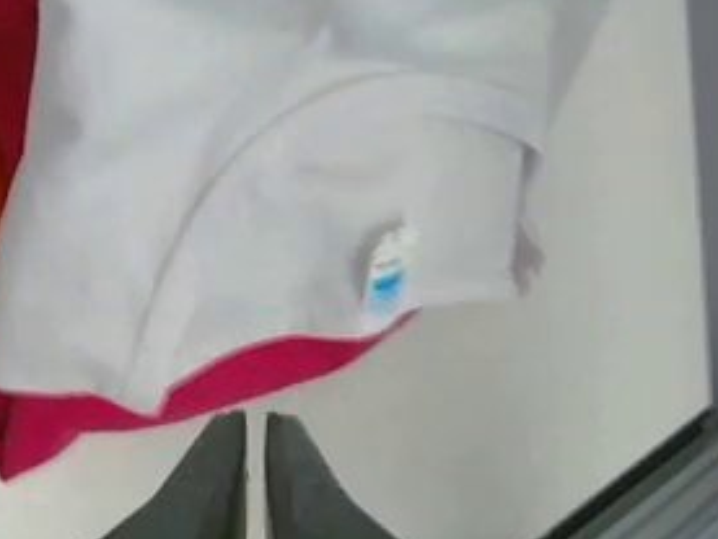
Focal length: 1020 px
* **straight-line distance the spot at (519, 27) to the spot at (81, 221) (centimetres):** 16.3
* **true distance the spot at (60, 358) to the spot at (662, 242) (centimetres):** 52.5
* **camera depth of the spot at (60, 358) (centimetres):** 29.8
